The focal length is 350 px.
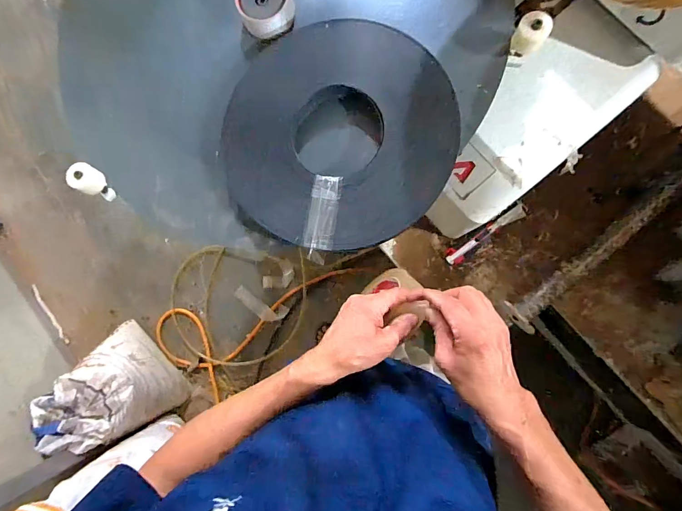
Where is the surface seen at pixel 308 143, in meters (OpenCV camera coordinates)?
(-0.051, -0.170, 0.539)

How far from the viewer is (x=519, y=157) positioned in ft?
1.823

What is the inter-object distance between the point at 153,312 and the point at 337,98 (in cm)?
154.0

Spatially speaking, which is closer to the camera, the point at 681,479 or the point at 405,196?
the point at 405,196

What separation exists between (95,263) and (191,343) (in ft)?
2.166

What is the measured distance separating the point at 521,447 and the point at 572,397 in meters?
1.312

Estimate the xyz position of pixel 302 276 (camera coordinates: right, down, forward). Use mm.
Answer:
(-167, 88, 1500)

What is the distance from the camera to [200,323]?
1.552 m

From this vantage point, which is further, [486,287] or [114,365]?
[114,365]

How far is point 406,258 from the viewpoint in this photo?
840mm

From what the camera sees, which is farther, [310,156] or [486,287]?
[486,287]

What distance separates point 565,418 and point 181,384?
1541 mm

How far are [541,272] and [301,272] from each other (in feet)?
2.996

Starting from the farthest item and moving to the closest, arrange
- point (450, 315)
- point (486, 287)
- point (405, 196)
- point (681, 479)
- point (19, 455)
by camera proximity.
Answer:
point (19, 455)
point (681, 479)
point (486, 287)
point (405, 196)
point (450, 315)

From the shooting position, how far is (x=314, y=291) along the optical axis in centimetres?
150.8

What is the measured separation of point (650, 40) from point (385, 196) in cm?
43.1

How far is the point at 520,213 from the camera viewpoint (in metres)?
0.816

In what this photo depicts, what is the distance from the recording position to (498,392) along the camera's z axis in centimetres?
34.7

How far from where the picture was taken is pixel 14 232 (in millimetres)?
1530

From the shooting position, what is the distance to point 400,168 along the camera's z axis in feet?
1.664

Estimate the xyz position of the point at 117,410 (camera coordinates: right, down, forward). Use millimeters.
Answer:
(-809, 562, 1250)

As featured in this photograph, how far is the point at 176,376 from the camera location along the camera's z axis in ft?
4.738

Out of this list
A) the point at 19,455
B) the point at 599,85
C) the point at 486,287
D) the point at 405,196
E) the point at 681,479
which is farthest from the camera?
the point at 19,455
